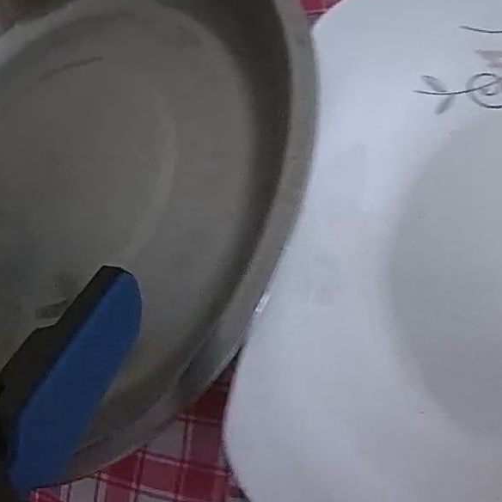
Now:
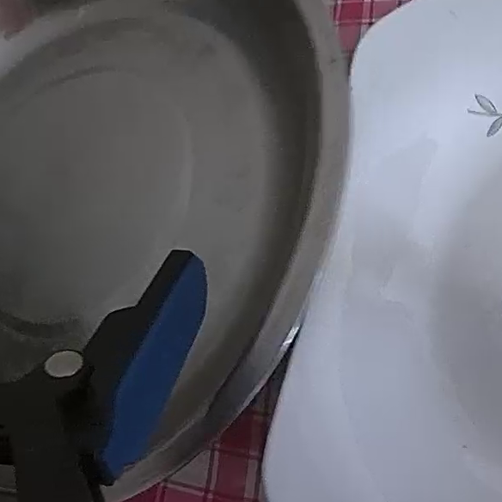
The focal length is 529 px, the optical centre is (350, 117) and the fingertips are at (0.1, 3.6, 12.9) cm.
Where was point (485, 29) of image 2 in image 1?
[431, 13]
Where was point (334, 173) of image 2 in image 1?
[302, 151]
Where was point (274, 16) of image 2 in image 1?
[248, 6]
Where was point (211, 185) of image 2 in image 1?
[190, 166]
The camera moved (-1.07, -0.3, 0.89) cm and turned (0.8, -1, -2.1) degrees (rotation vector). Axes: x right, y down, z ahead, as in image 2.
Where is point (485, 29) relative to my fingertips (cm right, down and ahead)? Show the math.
Match in image 1: (431, 13)
Lens distortion: small
Corrected for the turn = (431, 13) rotated by (-0.8, 1, 2.1) degrees = (444, 24)
Disparity in x = 444 − 485 = -41 px
Pixels from centre = 444 − 350 = 94 px
Depth = (focal length × move right − pixels from centre × move ahead) ÷ disparity = (529 × (-1.07) − 94 × 0.89) ÷ (-41) = (-566.03 − 83.66) ÷ (-41) = -649.69 ÷ (-41) = 15.8 cm
Right of the camera ≈ 4.2 cm
Down from the camera ≈ -2.7 cm
Offset = (right, down, depth) − fingertips = (4.2, -2.7, 15.8) − (0.1, 3.6, 12.9) = (4.1, -6.3, 2.9) cm
Would the fingertips close on that exact spot? no
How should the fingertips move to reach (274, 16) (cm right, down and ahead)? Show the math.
Match in image 1: (248, 6)
Lens distortion: too large to triangulate
Estimated depth ≈ 17.5 cm
Right of the camera = (x − centre x) × depth ÷ focal length = (274 − 350) × 17.5 ÷ 529 = -2.5 cm
Down from the camera = (y − centre y) × depth ÷ focal length = (16 − 117) × 17.5 ÷ 529 = -3.3 cm
Offset = (right, down, depth) − fingertips = (-2.5, -3.3, 17.5) − (0.1, 3.6, 12.9) = (-2.6, -6.9, 4.6) cm
Would the fingertips close on that exact spot? no
